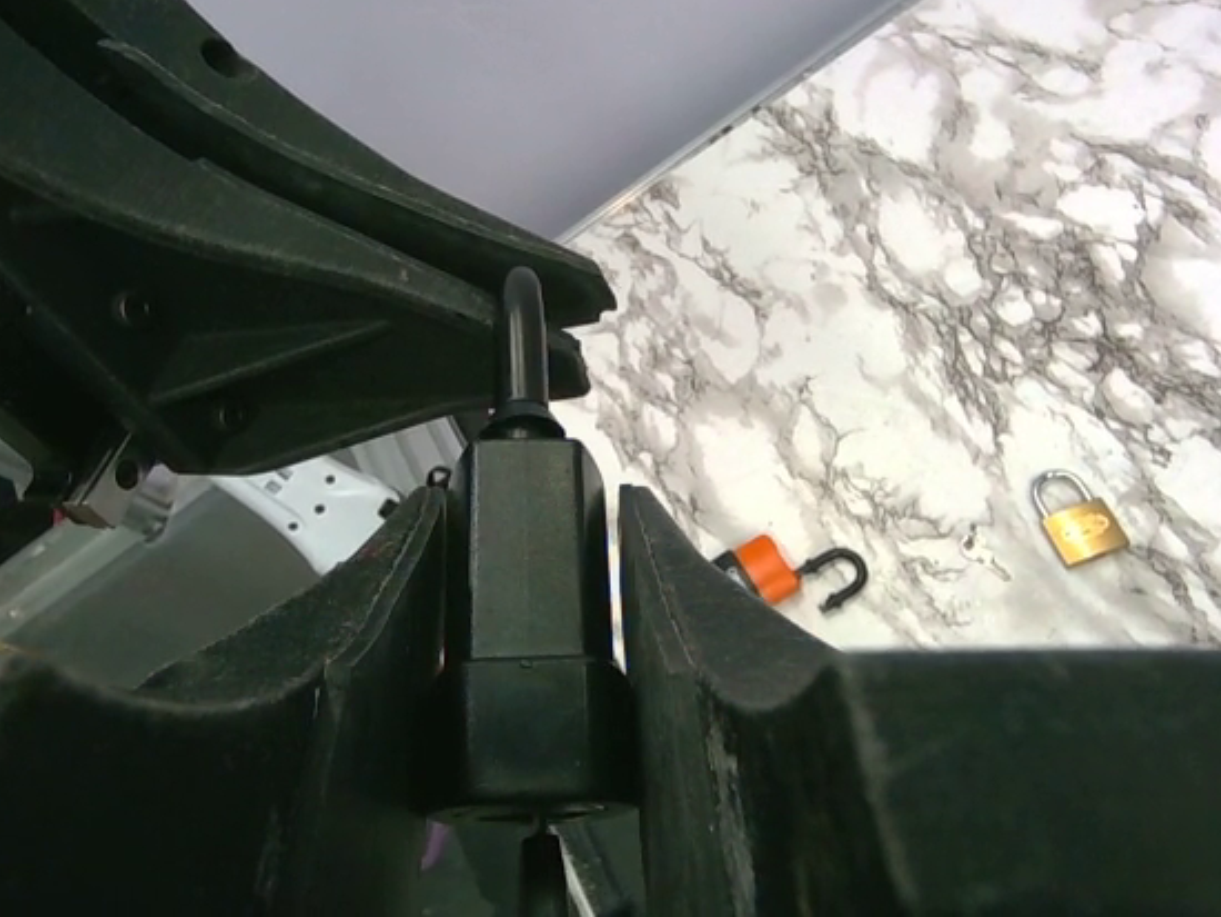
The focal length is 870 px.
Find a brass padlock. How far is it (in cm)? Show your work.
Position in the image: (1084, 529)
Edges: (1048, 472), (1099, 556)
Apparent span = √((1099 - 1048)² + (556 - 472)²) = 98 px
Actual span ≈ 5.9 cm
Distance from the camera = focal length · actual span / apparent span = 870 · 5.9 / 98 = 52.4 cm
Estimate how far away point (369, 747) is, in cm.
7.6
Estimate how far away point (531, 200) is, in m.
0.790
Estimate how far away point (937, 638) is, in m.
0.521
